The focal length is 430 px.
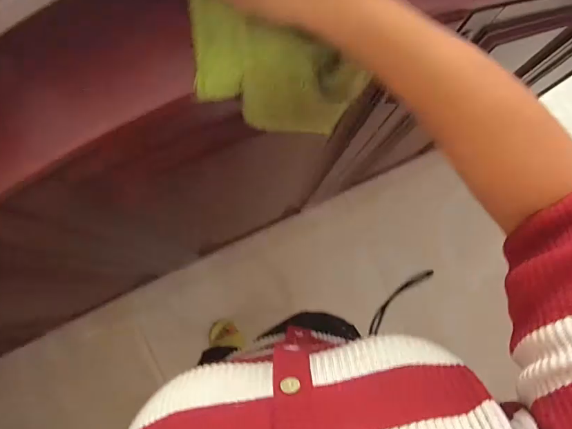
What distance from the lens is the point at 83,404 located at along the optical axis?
1205mm

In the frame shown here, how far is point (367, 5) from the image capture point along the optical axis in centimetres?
23.5

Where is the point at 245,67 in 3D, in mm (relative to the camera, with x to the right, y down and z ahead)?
(-28, -104, 287)

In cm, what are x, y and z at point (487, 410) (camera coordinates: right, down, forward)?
(11.4, 10.6, 20.0)

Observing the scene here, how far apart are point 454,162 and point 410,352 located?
5.09 inches

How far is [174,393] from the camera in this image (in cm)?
27.2

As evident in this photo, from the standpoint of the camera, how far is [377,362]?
0.268 meters

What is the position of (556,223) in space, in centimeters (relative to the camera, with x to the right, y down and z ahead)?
(15.5, 0.2, 20.8)

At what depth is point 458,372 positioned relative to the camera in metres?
0.249

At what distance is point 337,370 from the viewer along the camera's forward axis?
0.270 m

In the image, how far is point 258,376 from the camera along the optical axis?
0.275 m

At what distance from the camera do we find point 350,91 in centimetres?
35.3

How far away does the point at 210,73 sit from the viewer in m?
0.288
